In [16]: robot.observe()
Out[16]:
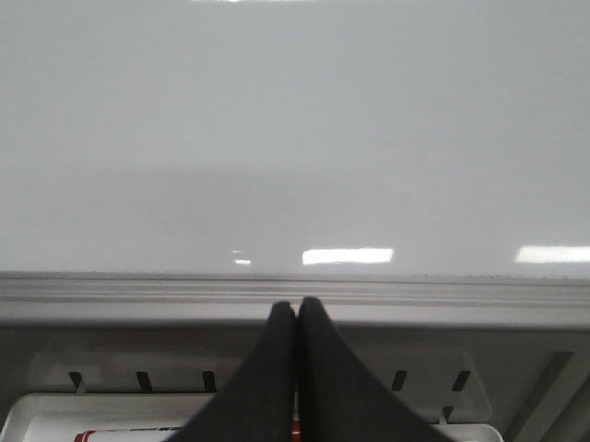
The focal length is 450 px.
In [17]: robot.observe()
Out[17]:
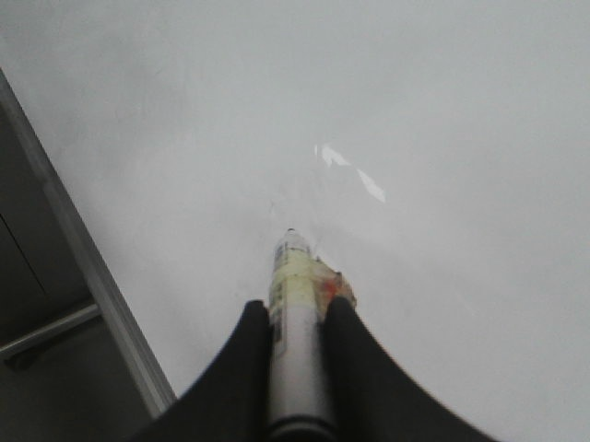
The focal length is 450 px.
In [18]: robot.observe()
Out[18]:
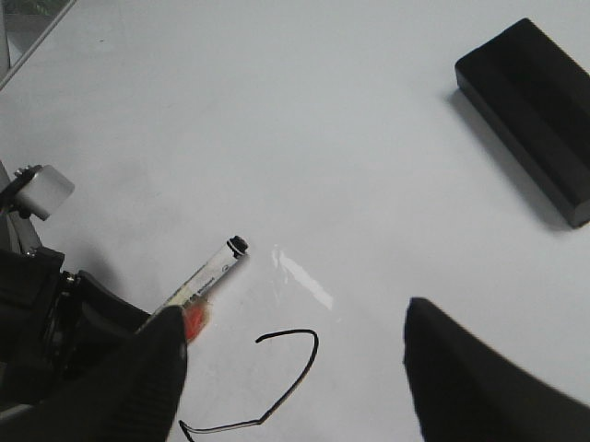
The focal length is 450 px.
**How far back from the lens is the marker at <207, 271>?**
320 millimeters

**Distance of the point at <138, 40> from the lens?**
548 millimeters

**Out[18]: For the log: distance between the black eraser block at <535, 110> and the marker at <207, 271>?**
229 millimeters

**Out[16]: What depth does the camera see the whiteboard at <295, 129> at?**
184 millimeters

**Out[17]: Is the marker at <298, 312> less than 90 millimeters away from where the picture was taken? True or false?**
False

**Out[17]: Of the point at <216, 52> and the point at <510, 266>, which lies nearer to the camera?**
The point at <510, 266>

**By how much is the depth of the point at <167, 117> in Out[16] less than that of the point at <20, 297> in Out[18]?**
60 millimeters

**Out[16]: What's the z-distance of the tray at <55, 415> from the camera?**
287 millimeters

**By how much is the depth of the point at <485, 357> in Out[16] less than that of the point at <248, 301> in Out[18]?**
84 millimeters

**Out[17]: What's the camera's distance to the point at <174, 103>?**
305 millimeters

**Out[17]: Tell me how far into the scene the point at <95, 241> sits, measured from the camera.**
329 millimeters

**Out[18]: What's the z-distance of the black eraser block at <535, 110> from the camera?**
253 millimeters

